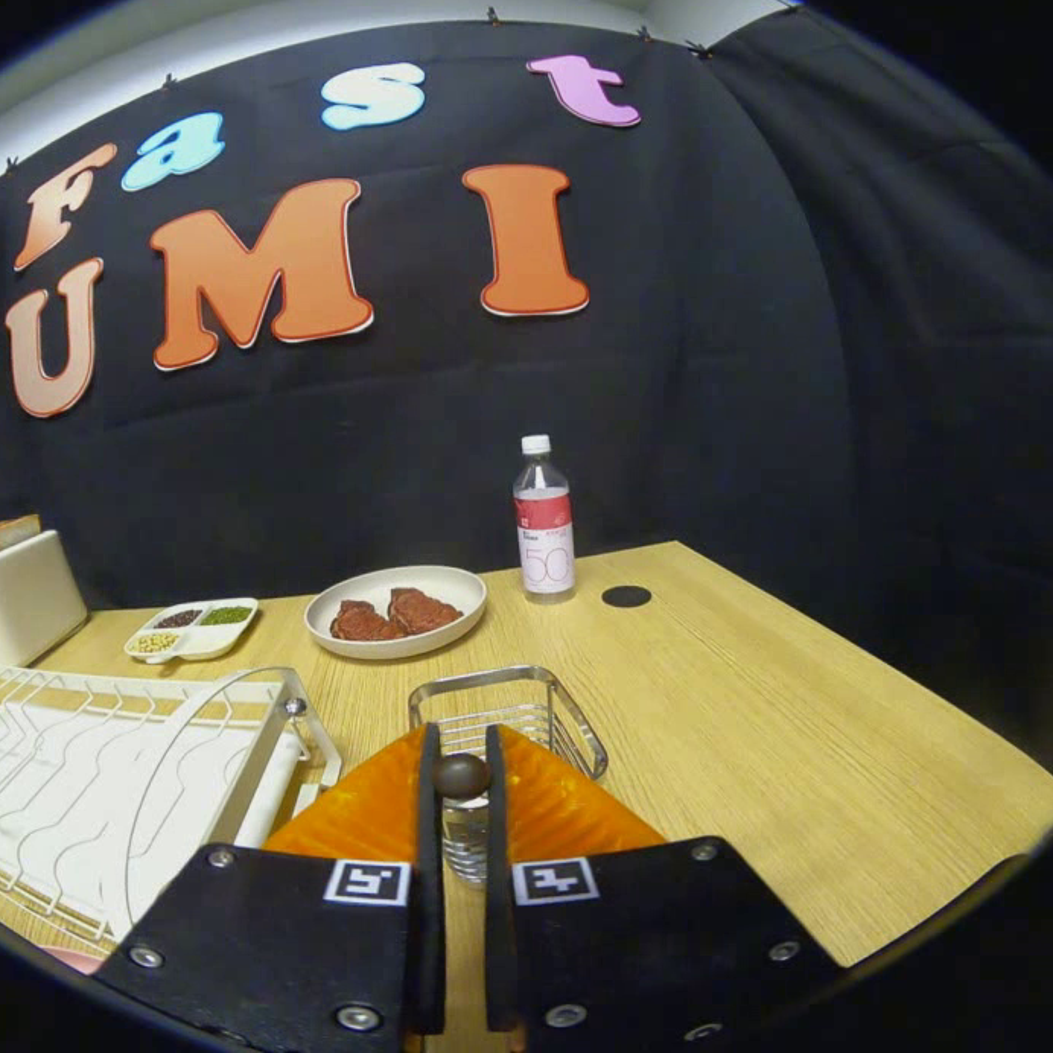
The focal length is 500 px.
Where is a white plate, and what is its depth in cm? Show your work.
Position in the image: (454, 586)
Opposite edges: (307, 628), (486, 598)
Span in the image = sqrt((486 - 307)^2 + (628 - 598)^2) = 181 px
Physical span ≈ 18.2 cm
Depth = focal length * physical span / span in the image = 500 * 18.2 / 181 = 50.3 cm
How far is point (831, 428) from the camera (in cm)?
62.2
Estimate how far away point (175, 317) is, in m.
0.583
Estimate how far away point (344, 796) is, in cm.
9.8
